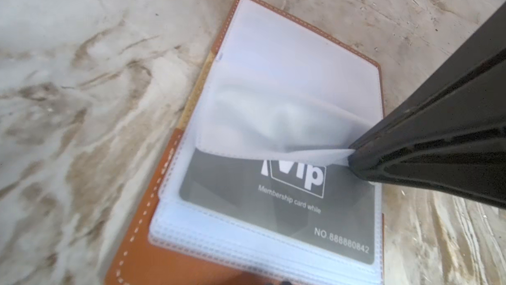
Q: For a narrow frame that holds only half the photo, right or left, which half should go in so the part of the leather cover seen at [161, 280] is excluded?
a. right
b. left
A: a. right
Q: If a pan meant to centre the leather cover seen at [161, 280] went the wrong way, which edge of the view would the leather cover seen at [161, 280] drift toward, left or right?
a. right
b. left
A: b. left
